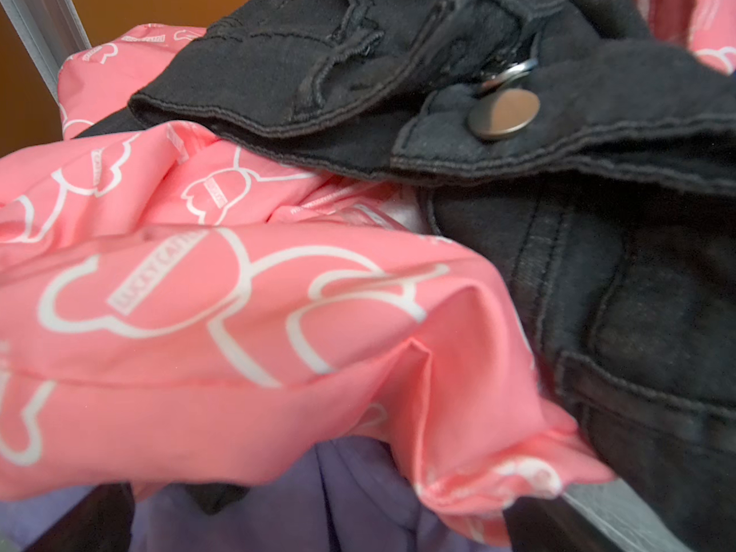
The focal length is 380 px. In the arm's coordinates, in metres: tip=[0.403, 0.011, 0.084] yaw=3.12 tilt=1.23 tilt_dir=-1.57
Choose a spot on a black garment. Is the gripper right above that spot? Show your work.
Black garment: pixel (695, 261)
Spot straight below the gripper: (329, 541)
Gap right in the image: about 0.088 m
Gap up in the image: about 0.034 m
Image right, in the arm's axes = (cos(yaw), sin(yaw)) = (cos(3.12), sin(3.12)) = (-1.000, 0.022)
Image up, in the arm's axes = (-sin(yaw), cos(yaw)) = (-0.022, -1.000)
Move = gap right * image right + gap up * image up = 0.088 * (-1.000, 0.022) + 0.034 * (-0.022, -1.000) = (-0.089, -0.032) m
New position = tip + move = (0.403, 0.011) + (-0.089, -0.032) = (0.314, -0.021) m
Length of the move = sqrt((-0.089)^2 + (-0.032)^2) = 0.095 m
Lined up (within 0.02 m)? 0.095 >= 0.02, so no
